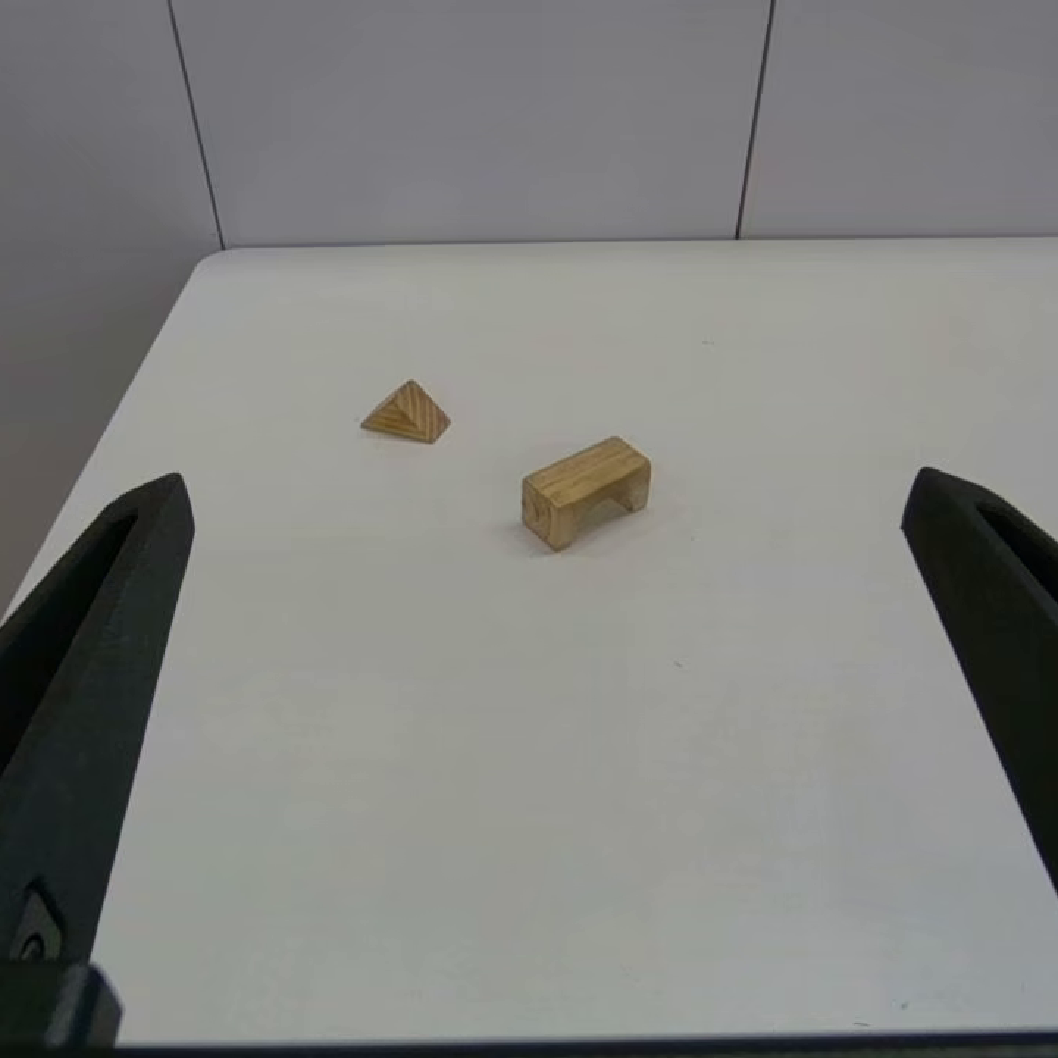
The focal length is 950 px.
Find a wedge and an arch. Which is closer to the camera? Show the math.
Wedge: at (409, 415), depth ≈ 54.1 cm
Arch: at (585, 492), depth ≈ 46.0 cm
Depths: 46.0 < 54.1
Closer to the camera: arch
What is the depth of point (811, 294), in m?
0.662
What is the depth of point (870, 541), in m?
0.475
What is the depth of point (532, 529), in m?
0.480
